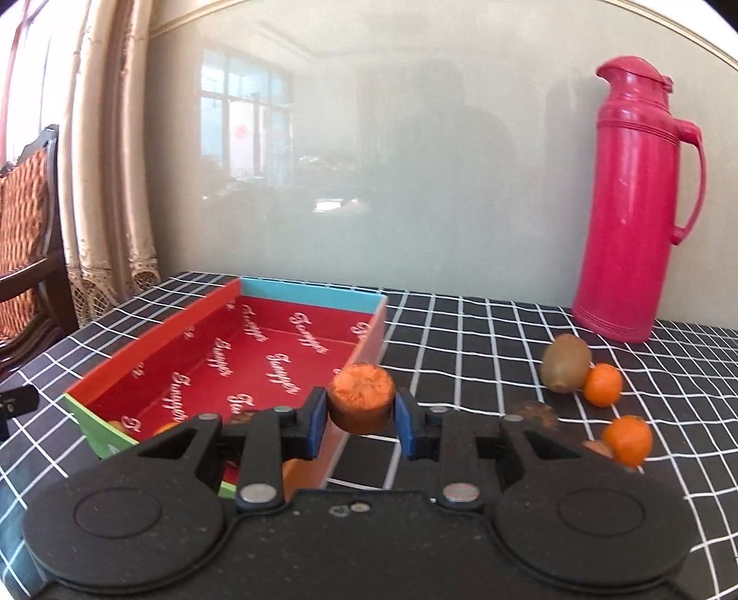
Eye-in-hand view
1. Checking: how far is pixel (354,212) from my camera right now?
A: 10 in
B: 40 in
C: 20 in
C
2. how far away is the glossy wall near (415,162) from the camera in this shot
A: 18 in
B: 36 in
A
3. how far pixel (104,309) from the kiwi near (566,363)
A: 20 in
B: 29 in
B
4. Would you say pixel (171,72) or pixel (522,381) is farther from the camera?
A: pixel (171,72)
B: pixel (522,381)
A
5. which is nearer, the kiwi near (566,363) or pixel (145,314)
A: pixel (145,314)
B: the kiwi near (566,363)
B
